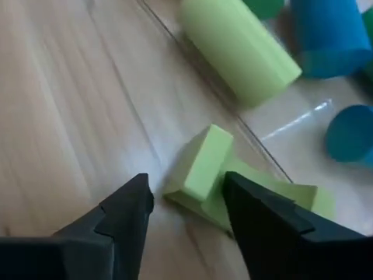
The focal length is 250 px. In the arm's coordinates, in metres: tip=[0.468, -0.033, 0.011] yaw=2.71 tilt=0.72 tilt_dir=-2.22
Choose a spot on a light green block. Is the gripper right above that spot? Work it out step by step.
Light green block: at (202, 165)
Spot straight below the gripper: (190, 184)
Offset right in the picture: about 0.000 m
Offset up in the picture: about 0.004 m
Picture right, in the arm's axes = (cos(yaw), sin(yaw)) = (cos(2.71), sin(2.71)) = (-0.908, 0.418)
Picture up, in the arm's axes = (-sin(yaw), cos(yaw)) = (-0.418, -0.908)
Move = offset right * picture right + offset up * picture up = 0.000 * (-0.908, 0.418) + 0.004 * (-0.418, -0.908) = (-0.002, -0.004) m
New position = tip + move = (0.468, -0.033) + (-0.002, -0.004) = (0.466, -0.037) m
Distance to move = sqrt((-0.002)^2 + (-0.004)^2) = 0.004 m
Lined up (within 0.02 m)? 0.004 < 0.02, so yes
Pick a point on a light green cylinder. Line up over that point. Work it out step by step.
Light green cylinder: at (239, 51)
Spot straight below the gripper: (190, 184)
Offset right in the picture: about 0.019 m
Offset up in the picture: about 0.057 m
Picture right, in the arm's axes = (cos(yaw), sin(yaw)) = (cos(2.71), sin(2.71)) = (-0.908, 0.418)
Picture up, in the arm's axes = (-sin(yaw), cos(yaw)) = (-0.418, -0.908)
Move = offset right * picture right + offset up * picture up = 0.019 * (-0.908, 0.418) + 0.057 * (-0.418, -0.908) = (-0.041, -0.044) m
New position = tip + move = (0.468, -0.033) + (-0.041, -0.044) = (0.427, -0.077) m
Distance to move = sqrt((-0.041)^2 + (-0.044)^2) = 0.060 m
Lined up to begin with (within 0.02 m)? 0.060 >= 0.02, so no
